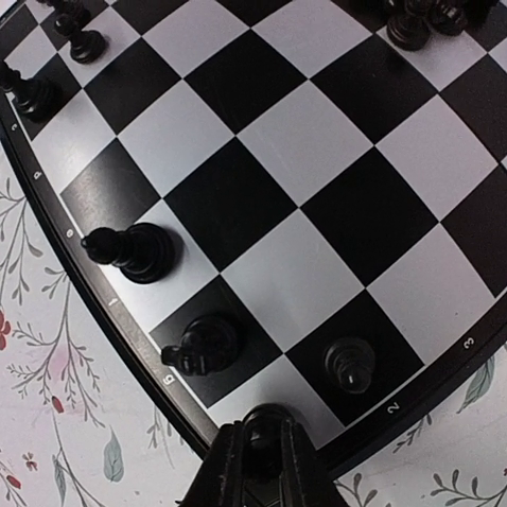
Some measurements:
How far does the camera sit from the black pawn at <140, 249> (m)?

0.102

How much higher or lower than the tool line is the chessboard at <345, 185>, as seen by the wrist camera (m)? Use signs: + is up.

0.060

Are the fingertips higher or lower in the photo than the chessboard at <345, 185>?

lower

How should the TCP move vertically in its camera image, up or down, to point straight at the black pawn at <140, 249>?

up

